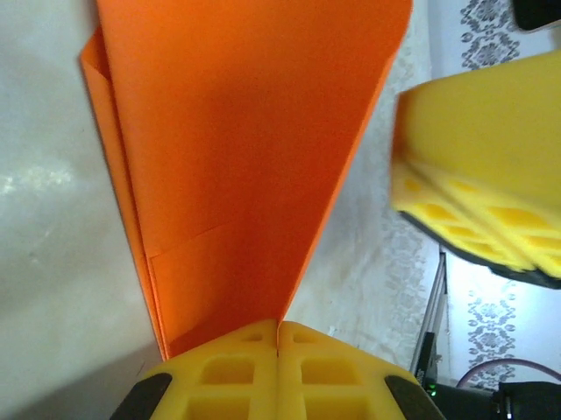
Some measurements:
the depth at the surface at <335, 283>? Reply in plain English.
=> 0.169 meters, roughly.
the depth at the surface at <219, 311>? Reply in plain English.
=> 0.092 meters, roughly.
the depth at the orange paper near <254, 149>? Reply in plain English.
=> 0.091 meters, roughly.
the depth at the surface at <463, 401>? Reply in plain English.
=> 0.332 meters, roughly.
